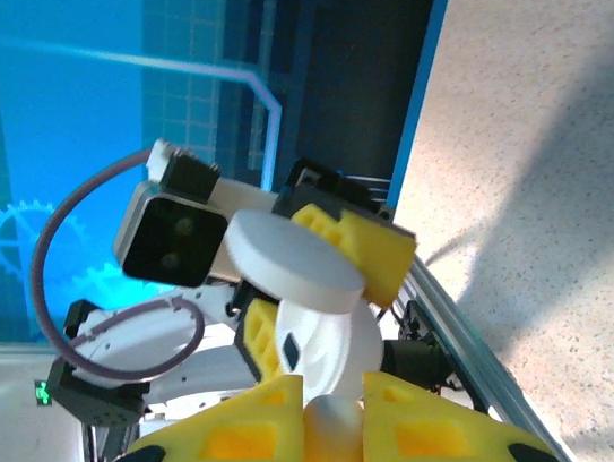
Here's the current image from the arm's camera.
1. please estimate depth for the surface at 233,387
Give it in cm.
47.0 centimeters
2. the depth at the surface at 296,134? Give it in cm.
71.9 centimeters
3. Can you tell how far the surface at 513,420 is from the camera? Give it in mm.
399 millimeters
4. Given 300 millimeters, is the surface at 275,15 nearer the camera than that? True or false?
false
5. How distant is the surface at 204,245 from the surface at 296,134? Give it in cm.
53.6 centimeters
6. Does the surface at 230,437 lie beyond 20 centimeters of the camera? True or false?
false
